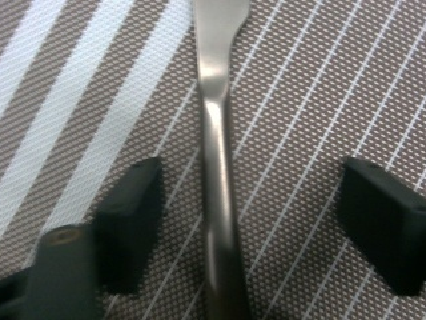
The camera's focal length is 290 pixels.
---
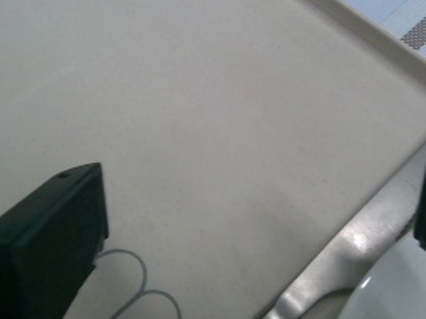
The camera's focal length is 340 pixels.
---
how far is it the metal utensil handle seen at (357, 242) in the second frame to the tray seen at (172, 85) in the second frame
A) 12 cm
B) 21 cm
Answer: A) 12 cm
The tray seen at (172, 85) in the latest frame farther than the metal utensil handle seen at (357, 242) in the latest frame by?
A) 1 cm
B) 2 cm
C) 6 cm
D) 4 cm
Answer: D) 4 cm
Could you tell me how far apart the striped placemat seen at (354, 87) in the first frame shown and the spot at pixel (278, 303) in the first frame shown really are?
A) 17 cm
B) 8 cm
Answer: B) 8 cm
